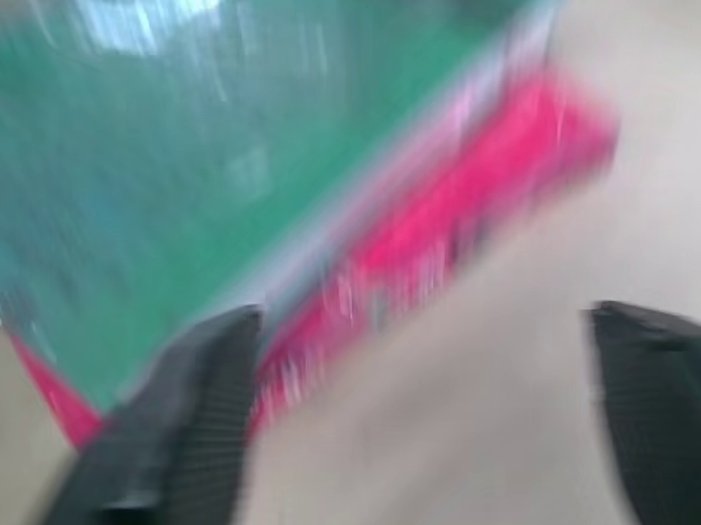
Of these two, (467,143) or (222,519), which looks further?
(467,143)

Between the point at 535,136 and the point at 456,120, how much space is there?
3.5cm

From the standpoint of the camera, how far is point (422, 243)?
201 mm

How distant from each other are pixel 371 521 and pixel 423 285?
3.47 inches

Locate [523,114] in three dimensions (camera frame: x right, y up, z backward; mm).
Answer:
(72, 61, -233)

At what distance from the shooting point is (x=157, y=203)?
207mm

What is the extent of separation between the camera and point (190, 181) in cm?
21.3

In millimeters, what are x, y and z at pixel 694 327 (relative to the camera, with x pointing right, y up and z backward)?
(49, -9, -78)

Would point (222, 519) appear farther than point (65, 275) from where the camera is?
No

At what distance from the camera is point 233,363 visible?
85mm

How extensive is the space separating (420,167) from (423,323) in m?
0.059

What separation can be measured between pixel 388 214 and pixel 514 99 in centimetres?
8.3

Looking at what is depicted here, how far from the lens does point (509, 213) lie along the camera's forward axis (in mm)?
230

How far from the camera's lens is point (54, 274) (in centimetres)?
18.8

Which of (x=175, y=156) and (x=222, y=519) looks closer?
(x=222, y=519)

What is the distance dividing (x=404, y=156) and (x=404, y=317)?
0.200 ft

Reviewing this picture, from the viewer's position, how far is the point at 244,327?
0.090m

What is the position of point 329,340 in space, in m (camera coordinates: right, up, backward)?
(-0.007, -0.026, -0.194)

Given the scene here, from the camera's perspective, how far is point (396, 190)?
206mm

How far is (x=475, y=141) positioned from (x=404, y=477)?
5.16 inches

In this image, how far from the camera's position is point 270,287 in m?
0.176
